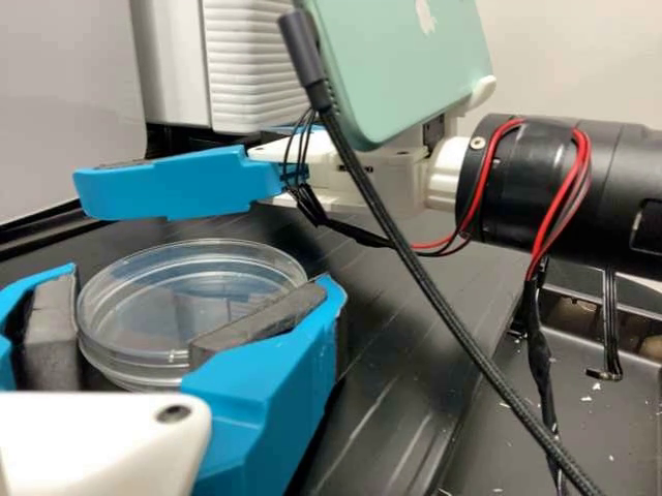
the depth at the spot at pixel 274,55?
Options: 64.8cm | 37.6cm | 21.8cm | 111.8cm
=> 37.6cm
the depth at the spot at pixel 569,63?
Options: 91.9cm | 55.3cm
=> 55.3cm
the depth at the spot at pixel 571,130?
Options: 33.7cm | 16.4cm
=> 16.4cm
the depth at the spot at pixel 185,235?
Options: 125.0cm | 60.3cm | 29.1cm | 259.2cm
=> 29.1cm
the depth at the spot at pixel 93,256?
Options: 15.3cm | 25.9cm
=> 25.9cm
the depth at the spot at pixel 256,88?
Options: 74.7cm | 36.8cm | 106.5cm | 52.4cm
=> 36.8cm
